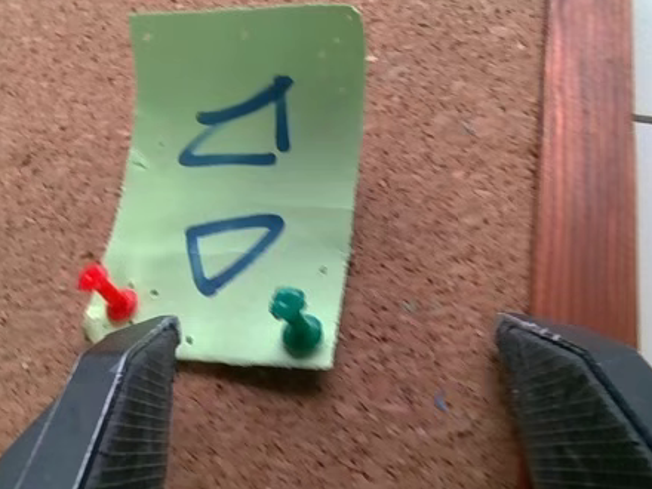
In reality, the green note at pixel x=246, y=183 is 5.2 cm wide.
